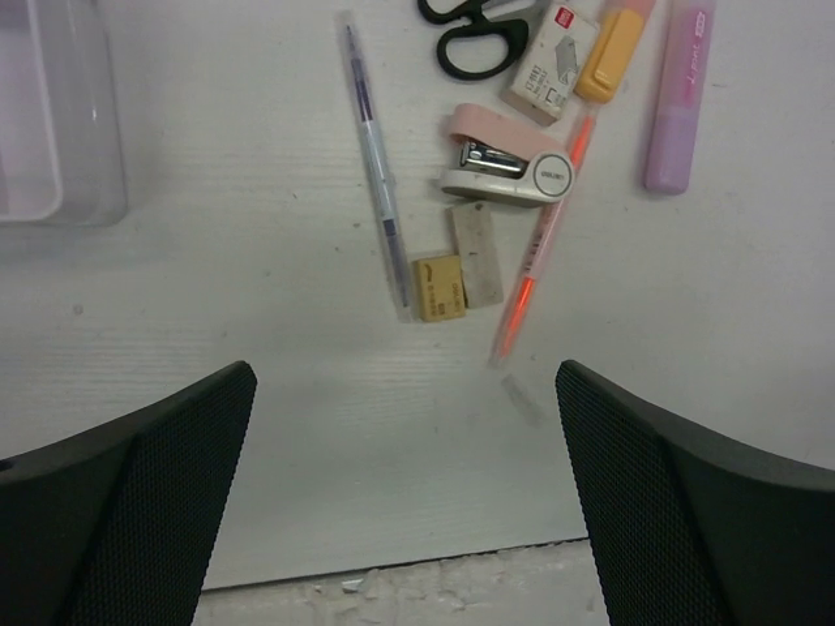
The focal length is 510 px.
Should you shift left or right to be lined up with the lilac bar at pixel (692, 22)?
right
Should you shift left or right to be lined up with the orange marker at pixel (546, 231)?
right
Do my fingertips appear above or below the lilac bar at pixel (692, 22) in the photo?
below
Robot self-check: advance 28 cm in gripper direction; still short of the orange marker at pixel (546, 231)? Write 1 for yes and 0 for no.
0
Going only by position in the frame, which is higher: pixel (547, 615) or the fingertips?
the fingertips
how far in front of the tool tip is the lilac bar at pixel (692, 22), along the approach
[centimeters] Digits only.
22.6
